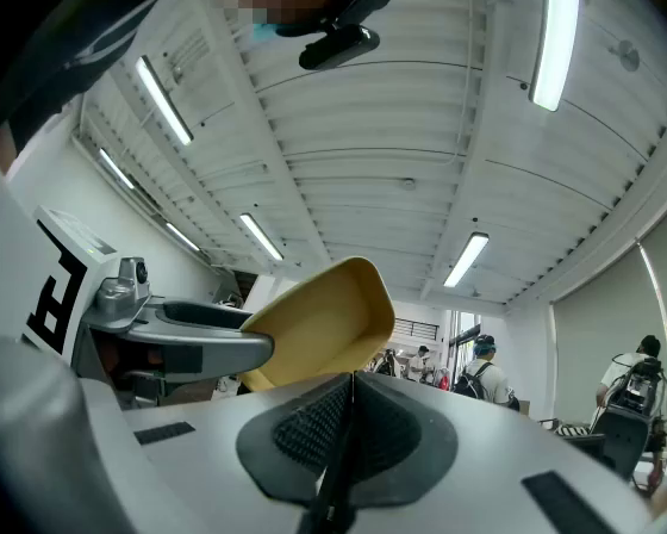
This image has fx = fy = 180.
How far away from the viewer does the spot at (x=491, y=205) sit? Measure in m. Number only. 1.74
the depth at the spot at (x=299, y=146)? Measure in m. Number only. 2.08
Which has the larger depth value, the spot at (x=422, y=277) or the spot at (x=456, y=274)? spot at (x=422, y=277)
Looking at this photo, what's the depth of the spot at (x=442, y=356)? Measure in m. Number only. 4.05
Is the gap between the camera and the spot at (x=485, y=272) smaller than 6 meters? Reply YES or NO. YES.
